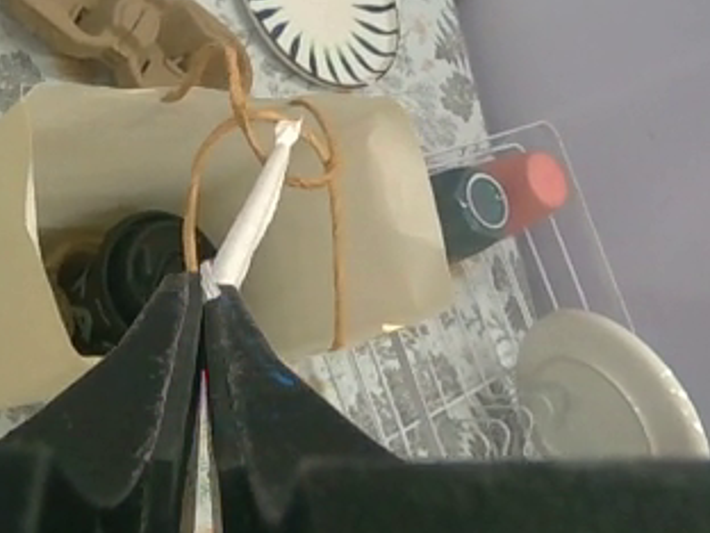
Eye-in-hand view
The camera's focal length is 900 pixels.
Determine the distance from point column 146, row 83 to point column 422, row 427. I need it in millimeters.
Measured point to point, point column 146, row 83 and point column 422, row 427 are 395 mm apart.
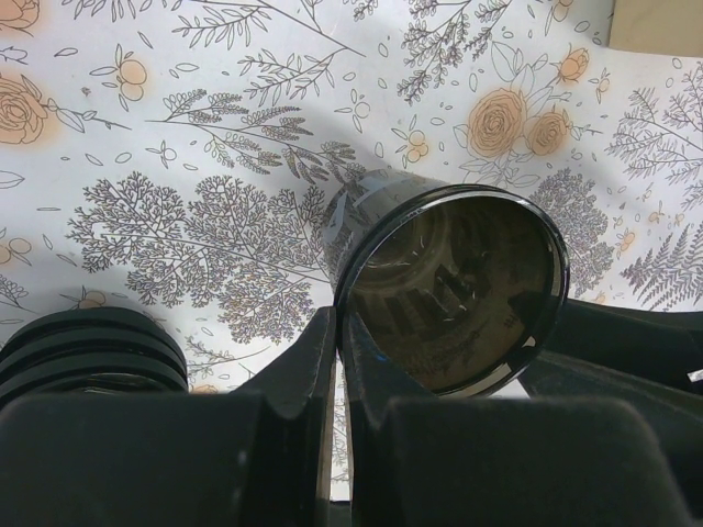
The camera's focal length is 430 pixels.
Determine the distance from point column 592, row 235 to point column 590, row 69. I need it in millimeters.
Measured point to point, point column 592, row 235 and point column 590, row 69 are 127 mm apart.
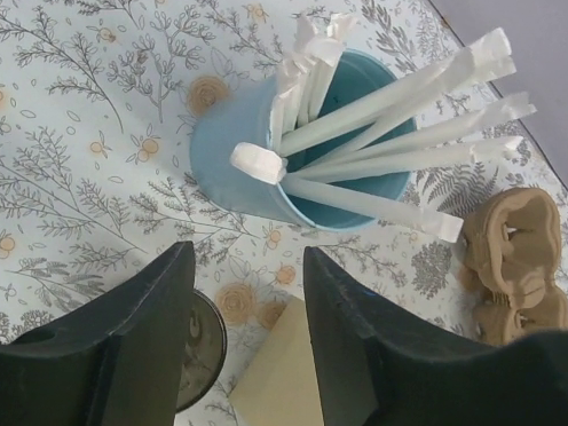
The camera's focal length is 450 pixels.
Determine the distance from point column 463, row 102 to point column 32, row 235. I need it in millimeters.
Measured point to point, point column 463, row 102 and point column 32, row 235 are 455 mm apart.
